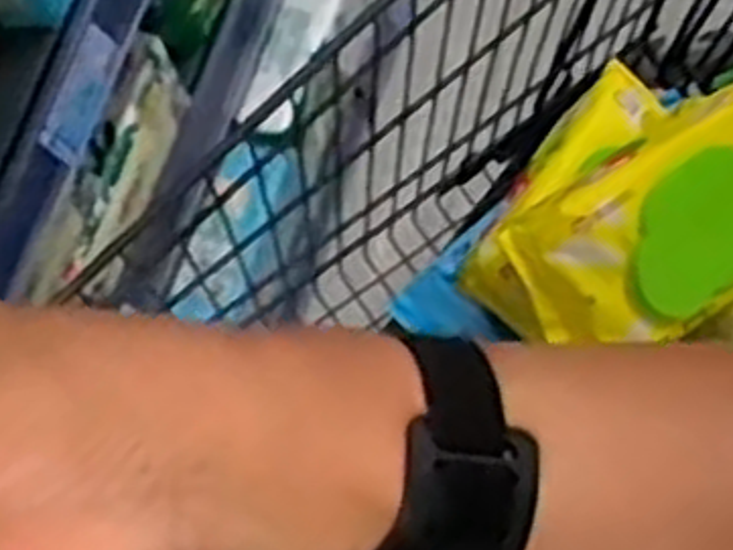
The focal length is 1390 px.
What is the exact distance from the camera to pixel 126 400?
0.306 m

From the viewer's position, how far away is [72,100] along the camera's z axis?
863 millimetres

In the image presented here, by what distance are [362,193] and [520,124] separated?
153 millimetres

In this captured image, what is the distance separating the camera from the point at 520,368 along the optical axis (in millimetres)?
354

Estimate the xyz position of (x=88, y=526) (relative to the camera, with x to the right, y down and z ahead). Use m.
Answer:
(-0.062, 0.057, 0.320)

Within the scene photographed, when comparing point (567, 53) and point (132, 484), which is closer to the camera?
point (132, 484)

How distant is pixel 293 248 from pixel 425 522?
663mm

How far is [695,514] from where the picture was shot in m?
0.356

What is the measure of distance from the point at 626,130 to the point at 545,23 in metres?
0.226

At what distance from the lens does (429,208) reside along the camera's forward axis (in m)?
1.075

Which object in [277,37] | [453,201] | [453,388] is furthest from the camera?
[277,37]

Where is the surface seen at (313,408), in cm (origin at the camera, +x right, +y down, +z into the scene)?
(-1.2, 3.2, 32.9)

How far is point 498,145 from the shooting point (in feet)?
3.576

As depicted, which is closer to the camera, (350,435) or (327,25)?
(350,435)

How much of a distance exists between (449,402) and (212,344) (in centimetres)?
6.0

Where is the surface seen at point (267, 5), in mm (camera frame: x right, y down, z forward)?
(-83, -229, 1191)

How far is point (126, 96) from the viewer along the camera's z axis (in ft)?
3.220

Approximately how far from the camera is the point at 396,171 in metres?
1.009

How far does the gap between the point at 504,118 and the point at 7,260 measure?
38.8 centimetres

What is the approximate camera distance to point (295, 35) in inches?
48.68

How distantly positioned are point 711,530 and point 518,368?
68mm

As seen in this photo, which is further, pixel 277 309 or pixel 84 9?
pixel 277 309

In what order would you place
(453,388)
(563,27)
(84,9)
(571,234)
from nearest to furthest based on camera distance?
(453,388) < (571,234) < (84,9) < (563,27)
